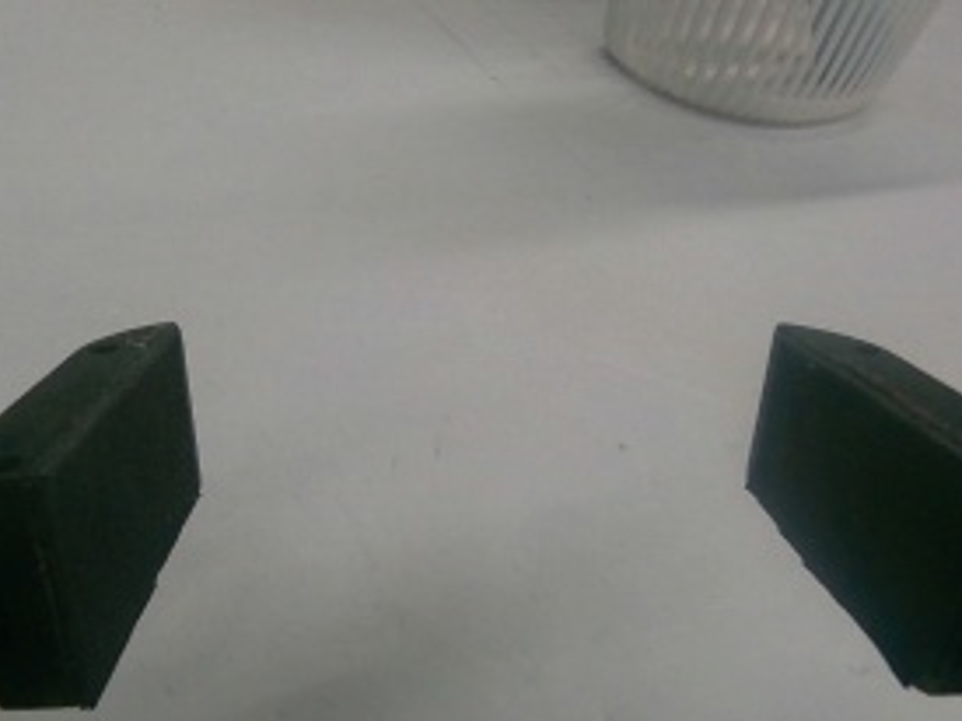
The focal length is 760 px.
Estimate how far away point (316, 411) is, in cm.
15.9
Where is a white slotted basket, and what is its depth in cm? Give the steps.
Pixel: (760, 61)
Edges: (617, 61), (900, 61)
Size in pixels = 900 - 617 = 283 px
True size ≈ 10.9 cm
Depth = focal length · true size / size in pixels = 760 · 10.9 / 283 = 29.3 cm
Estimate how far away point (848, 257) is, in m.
0.242
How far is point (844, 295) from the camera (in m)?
0.227
